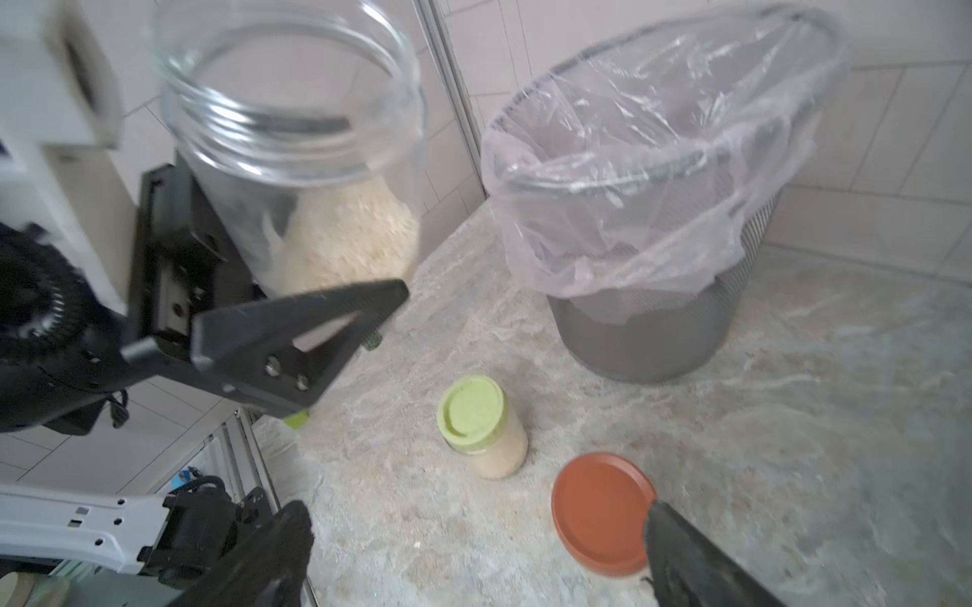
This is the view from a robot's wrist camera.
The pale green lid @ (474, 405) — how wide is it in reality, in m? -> 0.078 metres.
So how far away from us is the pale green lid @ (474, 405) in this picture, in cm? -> 37.9 centimetres.
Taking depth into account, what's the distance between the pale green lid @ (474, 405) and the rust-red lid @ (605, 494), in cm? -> 15.5 centimetres.
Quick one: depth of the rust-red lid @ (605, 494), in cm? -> 27.3 centimetres.
